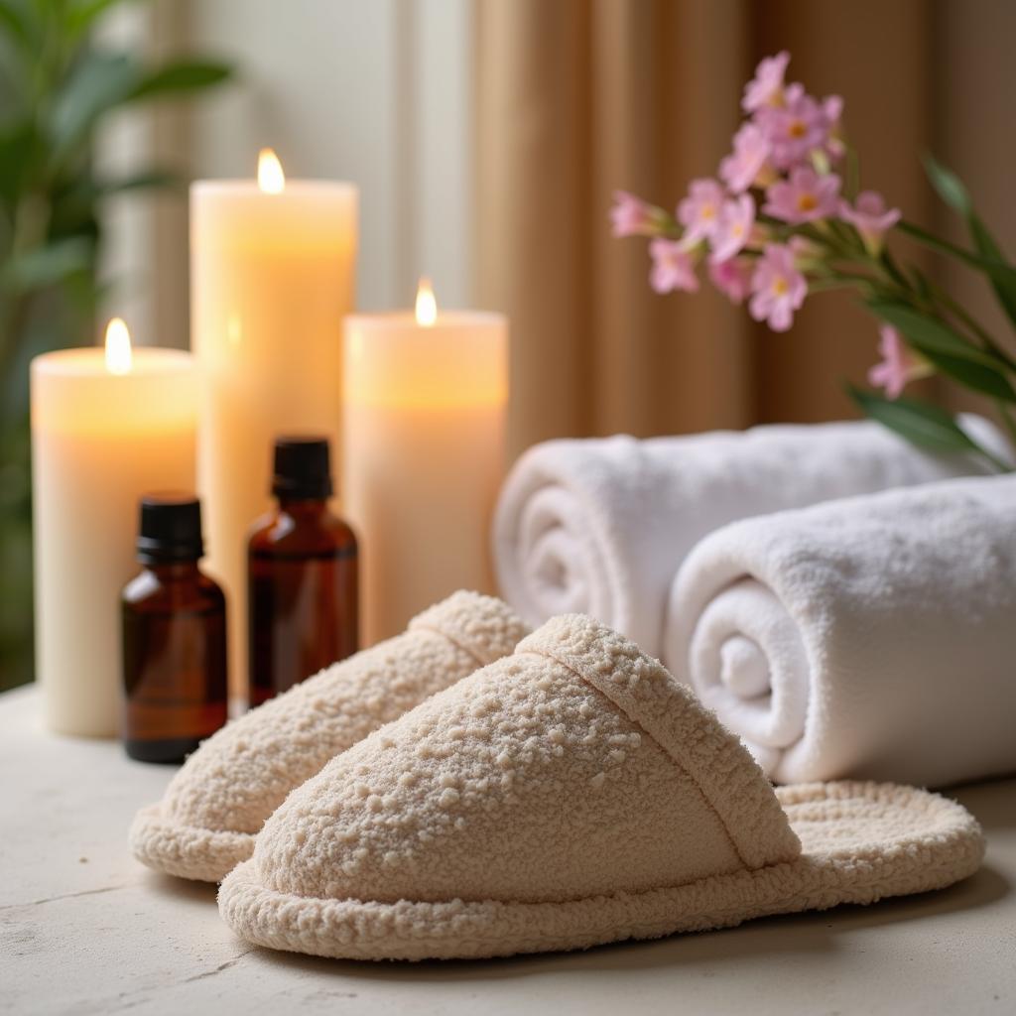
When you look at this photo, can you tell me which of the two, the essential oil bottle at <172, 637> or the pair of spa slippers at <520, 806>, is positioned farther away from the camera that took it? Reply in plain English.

Checking the essential oil bottle at <172, 637> against the pair of spa slippers at <520, 806>, the farther from the camera turns out to be the essential oil bottle.

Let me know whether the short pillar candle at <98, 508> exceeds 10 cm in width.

No

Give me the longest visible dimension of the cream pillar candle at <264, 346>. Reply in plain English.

Based on the photo, the length of the cream pillar candle at <264, 346> is estimated at 22 cm.

